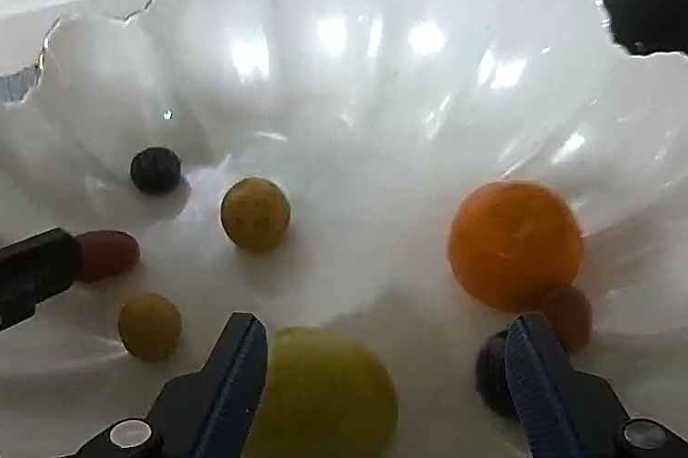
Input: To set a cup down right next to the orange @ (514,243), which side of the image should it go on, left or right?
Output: right
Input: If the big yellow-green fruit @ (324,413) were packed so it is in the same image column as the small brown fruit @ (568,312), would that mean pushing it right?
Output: yes
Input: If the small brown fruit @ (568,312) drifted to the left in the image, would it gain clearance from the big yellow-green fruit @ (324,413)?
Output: no
